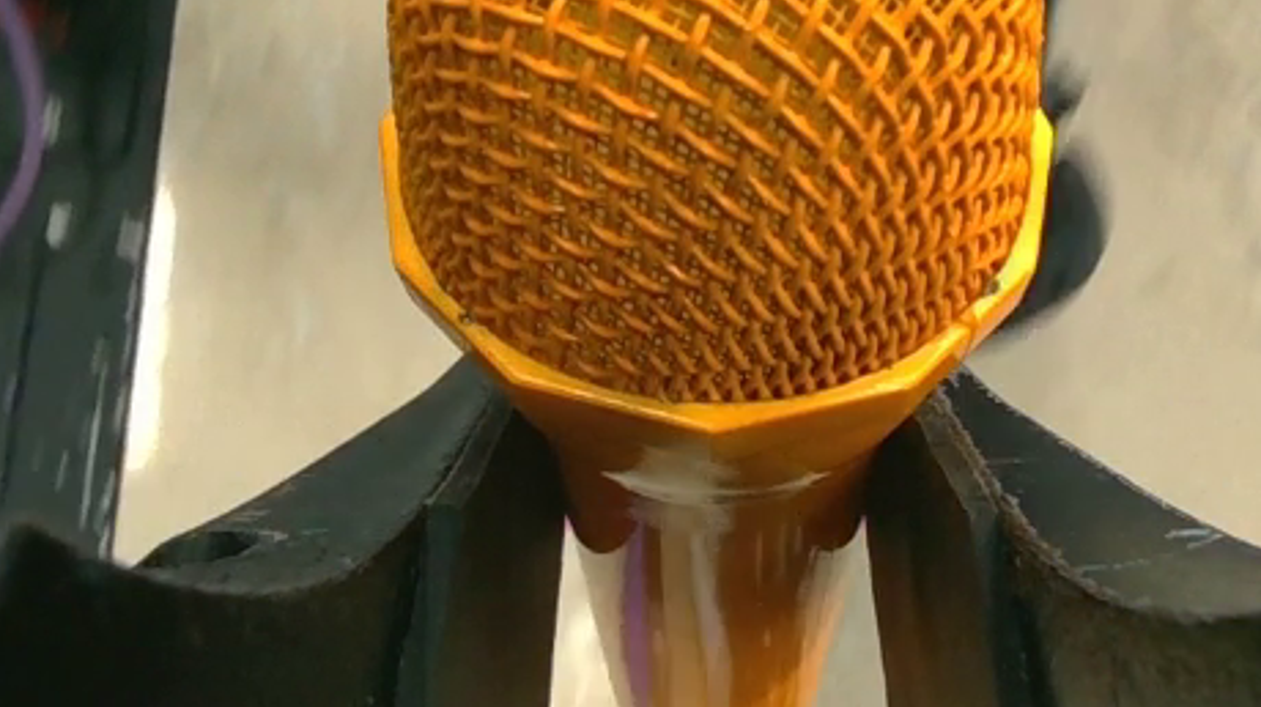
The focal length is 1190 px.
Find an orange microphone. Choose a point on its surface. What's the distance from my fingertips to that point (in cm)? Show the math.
Where the fingertips would meet: pixel (714, 392), depth ≈ 14.8 cm
Orange microphone: pixel (719, 138), depth ≈ 7.5 cm
Forward = object depth - fingertip depth = 7.5 - 14.8 = -7.3 cm
Right of the fingertips ≈ 0.1 cm
Down from the fingertips ≈ -2.9 cm
Straight-line distance = sqrt(forward^2 + right^2 + down^2) = sqrt((-7.3)^2 + 0.1^2 + (-2.9)^2) = 7.9 cm
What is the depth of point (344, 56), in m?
0.59
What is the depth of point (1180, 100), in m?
0.70
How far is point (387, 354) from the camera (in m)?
0.54
